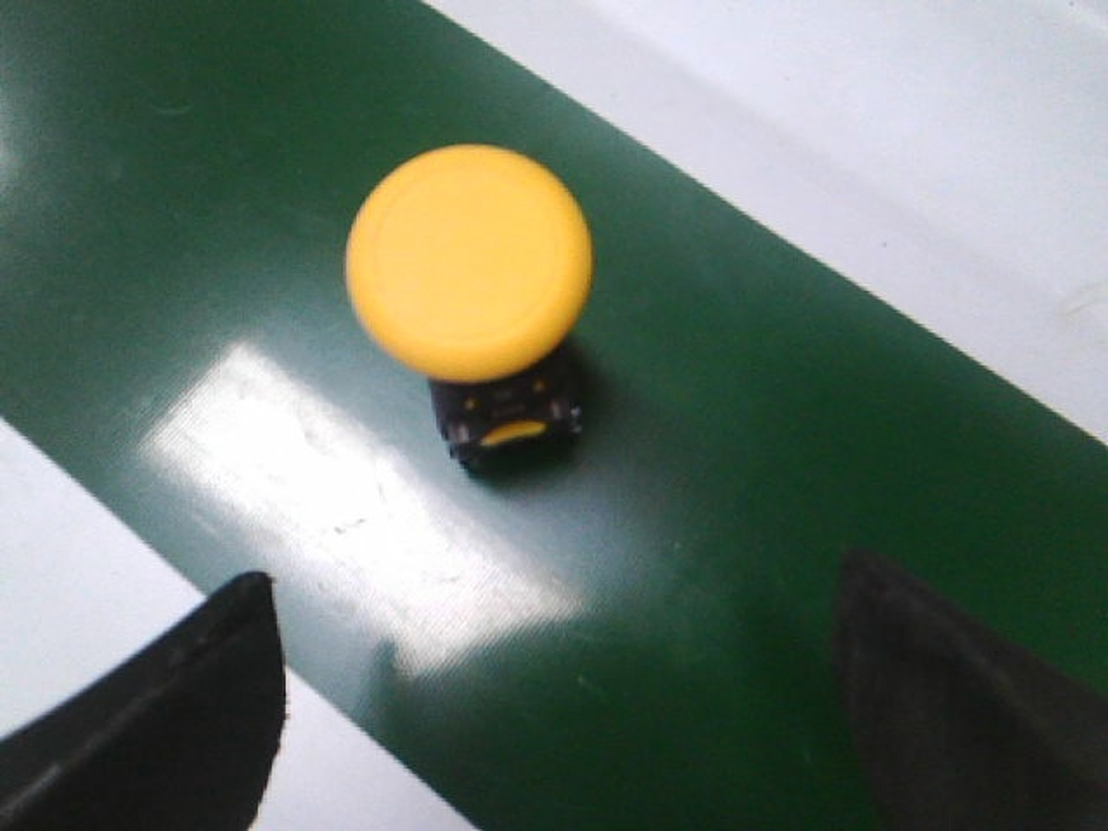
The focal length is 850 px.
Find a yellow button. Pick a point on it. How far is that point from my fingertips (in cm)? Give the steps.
Where the fingertips would meet: at (570, 629), depth ≈ 11.7 cm
Yellow button: at (468, 250), depth ≈ 12.8 cm
Forward = object depth − fingertip depth = 12.8 − 11.7 = 1.1 cm
Right of the fingertips ≈ -1.5 cm
Down from the fingertips ≈ -5.4 cm
Distance = √(forward² + right² + down²) = √(1.1² + (-1.5)² + (-5.4)²) = 5.7 cm
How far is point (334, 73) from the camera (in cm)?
22.7
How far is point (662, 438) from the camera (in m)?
0.198
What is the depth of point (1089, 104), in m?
0.302
